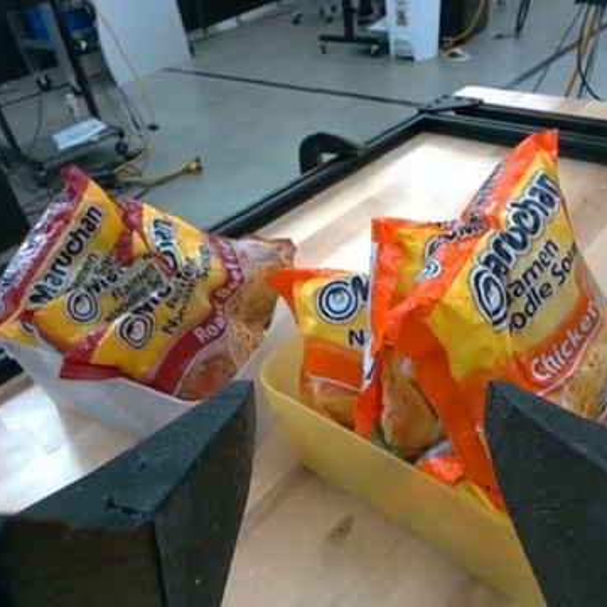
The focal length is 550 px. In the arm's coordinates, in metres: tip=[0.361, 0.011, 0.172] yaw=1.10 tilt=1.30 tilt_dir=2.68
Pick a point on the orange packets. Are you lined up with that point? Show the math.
Orange packets: pixel (486, 321)
Where the gripper would land, going straight down: below the image
Gap right in the image ≈ 0.043 m
Gap up in the image ≈ 0.066 m
Image right, in the arm's axes = (cos(yaw), sin(yaw)) = (cos(1.10), sin(1.10)) = (0.454, 0.891)
Image up, in the arm's axes = (-sin(yaw), cos(yaw)) = (-0.891, 0.454)
Move = gap right · image right + gap up · image up = 0.043 · (0.454, 0.891) + 0.066 · (-0.891, 0.454) = (-0.039, 0.068) m
New position = tip + move = (0.361, 0.011) + (-0.039, 0.068) = (0.322, 0.079) m
Length of the move = √((-0.039)² + 0.068²) = 0.078 m
Lined up (within 0.02 m)? 0.078 ≥ 0.02, so no
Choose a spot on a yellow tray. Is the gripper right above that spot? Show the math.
Yellow tray: pixel (368, 491)
Where the gripper would land, going straight down: below the image
Gap right in the image ≈ 0.003 m
Gap up in the image ≈ 0.093 m
Image right, in the arm's axes = (cos(yaw), sin(yaw)) = (cos(1.10), sin(1.10)) = (0.454, 0.891)
Image up, in the arm's axes = (-sin(yaw), cos(yaw)) = (-0.891, 0.454)
Move = gap right · image right + gap up · image up = 0.003 · (0.454, 0.891) + 0.093 · (-0.891, 0.454) = (-0.082, 0.045) m
New position = tip + move = (0.361, 0.011) + (-0.082, 0.045) = (0.279, 0.056) m
Length of the move = √((-0.082)² + 0.045²) = 0.094 m
Lined up (within 0.02 m)? 0.094 ≥ 0.02, so no
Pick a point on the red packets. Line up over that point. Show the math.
Red packets: pixel (123, 287)
Where the gripper would land, going straight down: below the image
Gap right in the image ≈ -0.141 m
Gap up in the image ≈ 0.210 m
Image right, in the arm's axes = (cos(yaw), sin(yaw)) = (cos(1.10), sin(1.10)) = (0.454, 0.891)
Image up, in the arm's axes = (-sin(yaw), cos(yaw)) = (-0.891, 0.454)
Move = gap right · image right + gap up · image up = -0.141 · (0.454, 0.891) + 0.210 · (-0.891, 0.454) = (-0.251, -0.030) m
New position = tip + move = (0.361, 0.011) + (-0.251, -0.030) = (0.110, -0.019) m
Length of the move = √((-0.251)² + (-0.030)²) = 0.253 m
Lined up before the move (within 0.02 m)? 0.253 ≥ 0.02, so no
